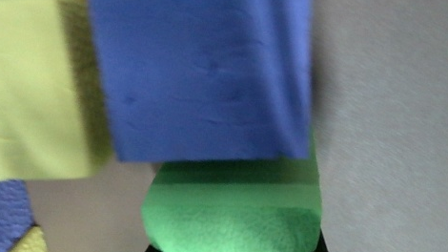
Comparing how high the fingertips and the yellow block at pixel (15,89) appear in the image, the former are lower.
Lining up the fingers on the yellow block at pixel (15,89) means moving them 7 centimetres left and 7 centimetres up.
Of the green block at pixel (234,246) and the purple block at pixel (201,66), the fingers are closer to the green block.
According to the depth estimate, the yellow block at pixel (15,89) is 11 centimetres from the camera.
